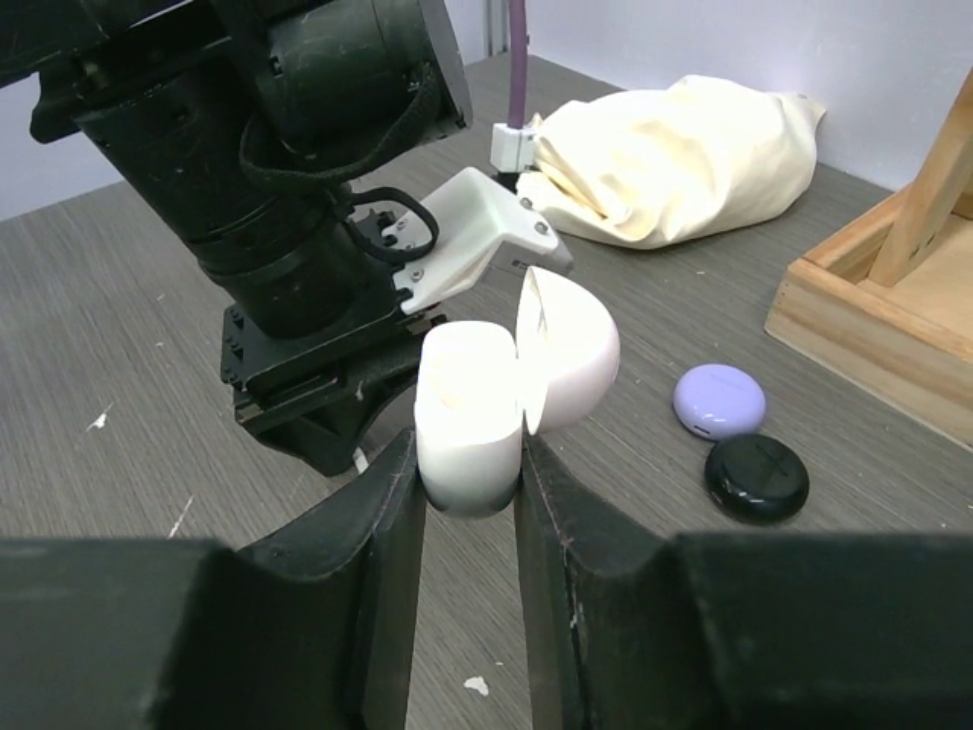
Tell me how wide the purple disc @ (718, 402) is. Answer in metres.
Somewhere near 0.048 m.
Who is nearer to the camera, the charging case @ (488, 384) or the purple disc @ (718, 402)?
The charging case is closer to the camera.
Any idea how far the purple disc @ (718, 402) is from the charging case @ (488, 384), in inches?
It comes to 9.7 in.
